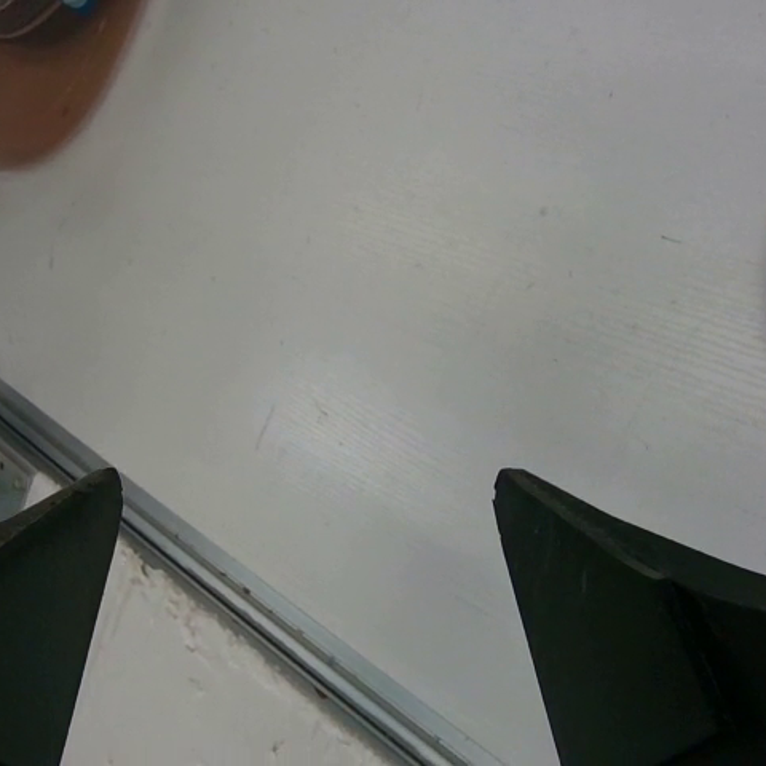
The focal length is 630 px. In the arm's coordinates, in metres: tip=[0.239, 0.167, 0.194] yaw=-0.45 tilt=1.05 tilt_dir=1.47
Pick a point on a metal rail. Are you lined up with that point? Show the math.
Metal rail: at (342, 677)
Going straight down, the gripper lands at: (516, 469)
Gap right in the picture ≈ -0.106 m
Gap up in the picture ≈ -0.121 m
Picture right, in the arm's axes = (cos(yaw), sin(yaw)) = (cos(-0.45), sin(-0.45)) = (0.900, -0.435)
Picture up, in the arm's axes = (-sin(yaw), cos(yaw)) = (0.435, 0.900)
Move = gap right × picture right + gap up × picture up = -0.106 × (0.900, -0.435) + (-0.121) × (0.435, 0.900) = (-0.148, -0.063) m
Target = tip + move = (0.239, 0.167) + (-0.148, -0.063) = (0.091, 0.104) m
Distance to move = √((-0.148)² + (-0.063)²) = 0.161 m
Lined up (within 0.02 m)? 0.161 ≥ 0.02, so no
